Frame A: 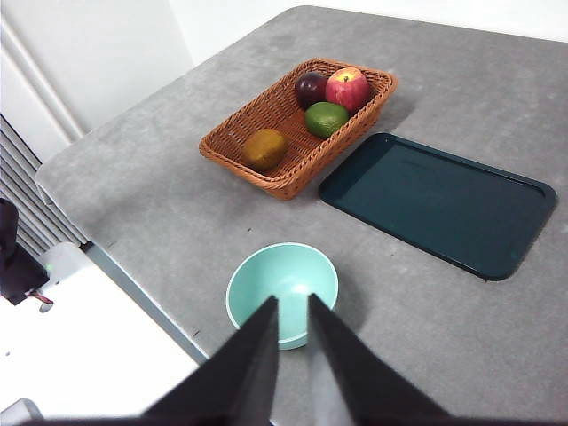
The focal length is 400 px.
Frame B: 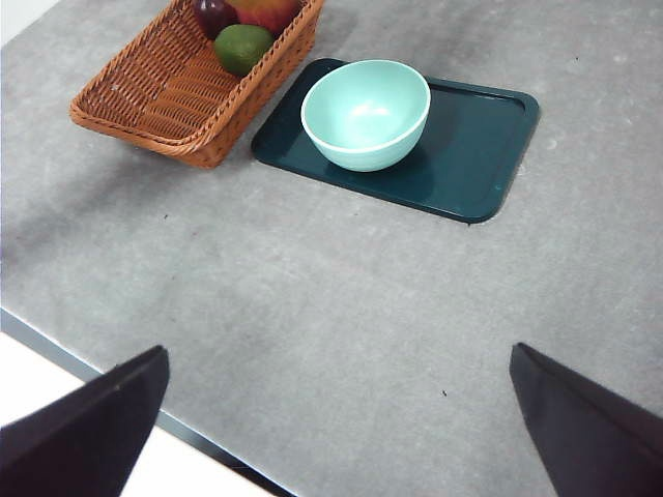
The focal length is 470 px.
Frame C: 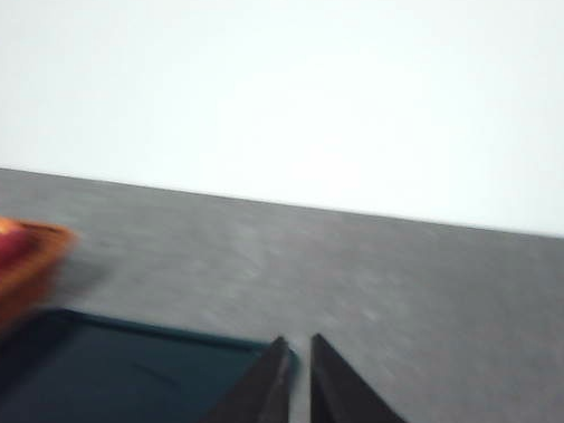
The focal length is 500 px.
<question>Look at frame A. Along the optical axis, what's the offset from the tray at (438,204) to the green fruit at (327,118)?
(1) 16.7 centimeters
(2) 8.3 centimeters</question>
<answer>2</answer>
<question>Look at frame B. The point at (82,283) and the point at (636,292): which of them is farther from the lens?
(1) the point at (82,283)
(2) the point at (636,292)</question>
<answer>1</answer>
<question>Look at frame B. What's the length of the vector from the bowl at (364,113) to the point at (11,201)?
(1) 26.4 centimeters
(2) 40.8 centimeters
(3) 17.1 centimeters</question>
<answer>2</answer>
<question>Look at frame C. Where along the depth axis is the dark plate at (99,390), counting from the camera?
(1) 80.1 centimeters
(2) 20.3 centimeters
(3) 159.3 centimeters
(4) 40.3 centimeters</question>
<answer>4</answer>
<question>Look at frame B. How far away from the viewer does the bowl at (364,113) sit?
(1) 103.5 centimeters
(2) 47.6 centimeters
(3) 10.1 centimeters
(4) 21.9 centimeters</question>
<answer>2</answer>
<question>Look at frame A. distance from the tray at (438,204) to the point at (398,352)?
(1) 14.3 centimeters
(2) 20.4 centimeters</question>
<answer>2</answer>
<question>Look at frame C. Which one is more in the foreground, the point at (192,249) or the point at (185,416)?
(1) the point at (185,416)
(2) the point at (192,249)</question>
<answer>1</answer>
